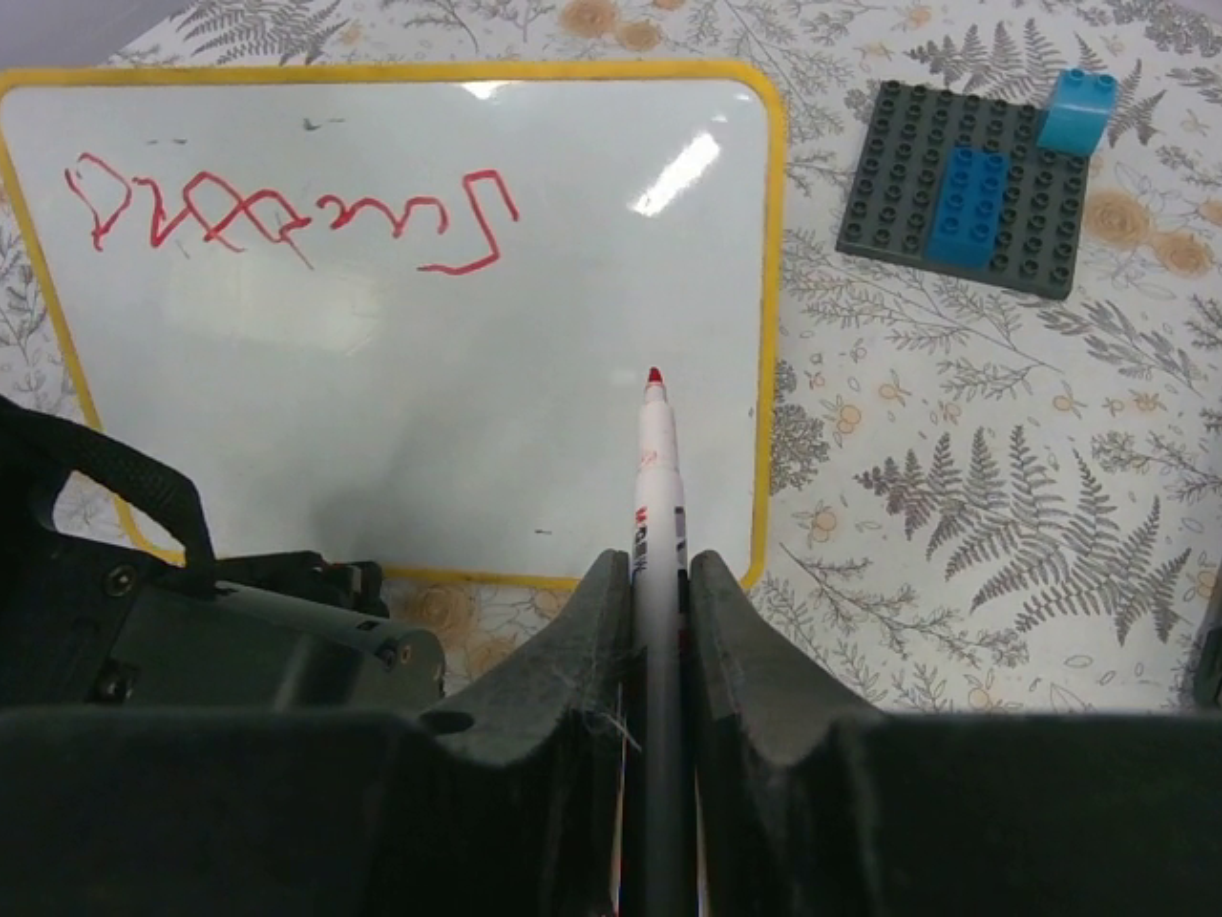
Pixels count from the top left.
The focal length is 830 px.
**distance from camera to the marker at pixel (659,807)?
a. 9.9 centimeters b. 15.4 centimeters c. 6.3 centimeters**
a

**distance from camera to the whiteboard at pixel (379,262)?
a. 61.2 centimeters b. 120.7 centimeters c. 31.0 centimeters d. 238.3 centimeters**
c

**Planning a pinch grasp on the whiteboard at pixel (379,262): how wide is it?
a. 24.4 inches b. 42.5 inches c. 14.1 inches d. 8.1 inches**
d

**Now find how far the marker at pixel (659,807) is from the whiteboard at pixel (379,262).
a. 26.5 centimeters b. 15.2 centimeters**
a

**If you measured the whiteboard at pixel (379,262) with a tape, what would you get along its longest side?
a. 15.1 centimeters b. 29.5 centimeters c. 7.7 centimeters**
b

